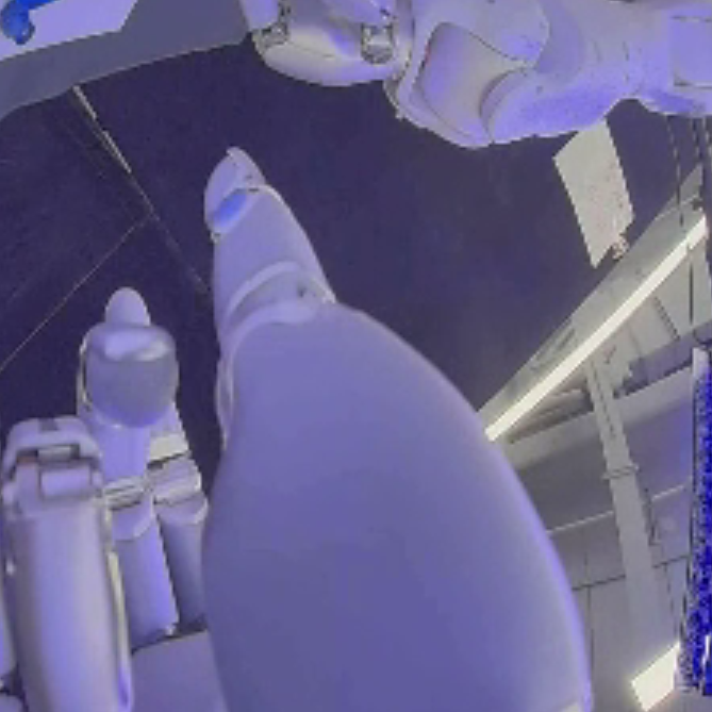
1. i need the depth for the spot at pixel [557, 464]
Use a full sentence.
The estimated depth of the spot at pixel [557, 464] from the camera is 3.19 meters.
2. i need the depth for the spot at pixel [560, 506]
Use a full sentence.
Judging by eye, the spot at pixel [560, 506] is 2.97 meters from the camera.
3. What distance is the spot at pixel [566, 266] from the camera at? Use a full sentence.
In this image, the depth of the spot at pixel [566, 266] is roughly 1.21 meters.
4. Tell me the distance between the spot at pixel [39, 205] and the spot at pixel [378, 279]. Use a full sentence.
Measured point to point, the spot at pixel [39, 205] and the spot at pixel [378, 279] are 0.79 meters apart.
5. Now find how far the spot at pixel [621, 359] is from the spot at pixel [557, 464]. Use a full sentence.
The straight-line distance between the spot at pixel [557, 464] and the spot at pixel [621, 359] is 0.87 meters.
6. Please report the distance between the lens and the spot at pixel [39, 205]. Use a full sentence.
The depth of the spot at pixel [39, 205] is 0.67 meters.
